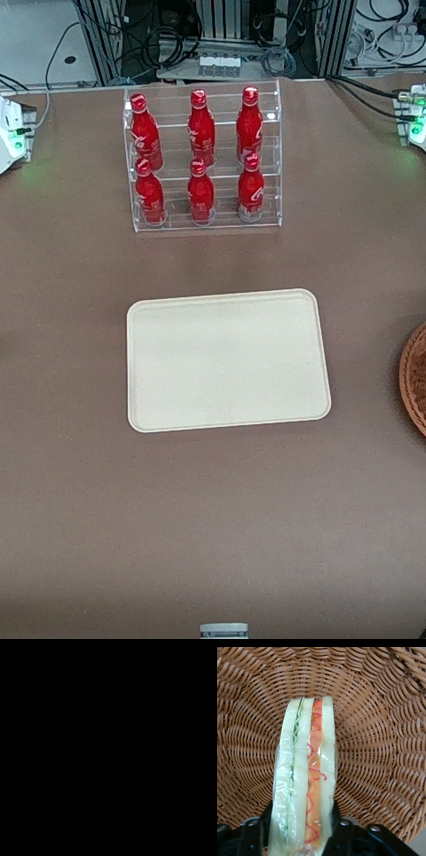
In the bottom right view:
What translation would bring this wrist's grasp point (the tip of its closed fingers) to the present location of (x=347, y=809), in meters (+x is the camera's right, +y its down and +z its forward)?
(0.053, 0.025, 0.071)

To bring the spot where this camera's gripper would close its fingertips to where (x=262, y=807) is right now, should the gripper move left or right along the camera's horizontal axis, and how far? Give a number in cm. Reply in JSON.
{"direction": "left", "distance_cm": 6.9}

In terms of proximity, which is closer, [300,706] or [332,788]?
[332,788]

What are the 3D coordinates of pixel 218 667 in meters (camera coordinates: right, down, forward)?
(-0.104, -0.085, 0.167)

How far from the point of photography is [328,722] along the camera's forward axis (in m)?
0.158

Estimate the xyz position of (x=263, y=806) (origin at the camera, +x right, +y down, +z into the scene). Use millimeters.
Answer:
(-85, 81, 244)

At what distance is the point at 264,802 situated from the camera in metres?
0.241

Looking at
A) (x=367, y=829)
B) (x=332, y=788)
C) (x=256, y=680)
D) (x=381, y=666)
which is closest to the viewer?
(x=367, y=829)

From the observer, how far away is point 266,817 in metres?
0.124

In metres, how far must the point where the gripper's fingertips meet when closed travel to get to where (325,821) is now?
0.035

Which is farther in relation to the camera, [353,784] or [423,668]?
[353,784]

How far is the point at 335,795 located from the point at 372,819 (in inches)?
2.17

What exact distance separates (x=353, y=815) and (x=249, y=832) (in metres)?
0.167

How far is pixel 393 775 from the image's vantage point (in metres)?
0.212

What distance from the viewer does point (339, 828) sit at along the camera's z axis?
0.109 metres

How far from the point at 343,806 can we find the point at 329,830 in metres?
0.103

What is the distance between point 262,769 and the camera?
22.6 centimetres

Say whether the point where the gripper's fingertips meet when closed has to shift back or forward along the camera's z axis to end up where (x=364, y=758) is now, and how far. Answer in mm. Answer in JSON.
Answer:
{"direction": "forward", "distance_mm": 48}

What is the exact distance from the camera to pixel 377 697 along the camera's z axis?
0.628 ft

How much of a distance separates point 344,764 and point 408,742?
0.077 m

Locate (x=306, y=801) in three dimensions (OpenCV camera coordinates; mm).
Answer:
(-12, 40, 134)

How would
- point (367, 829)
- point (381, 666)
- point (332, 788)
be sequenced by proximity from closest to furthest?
point (367, 829), point (332, 788), point (381, 666)

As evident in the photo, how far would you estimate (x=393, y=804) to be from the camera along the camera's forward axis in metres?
0.205

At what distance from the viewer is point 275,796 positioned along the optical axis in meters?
0.134

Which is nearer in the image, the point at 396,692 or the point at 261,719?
the point at 396,692

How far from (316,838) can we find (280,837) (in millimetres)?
27

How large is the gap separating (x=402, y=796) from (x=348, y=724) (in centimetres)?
10.4
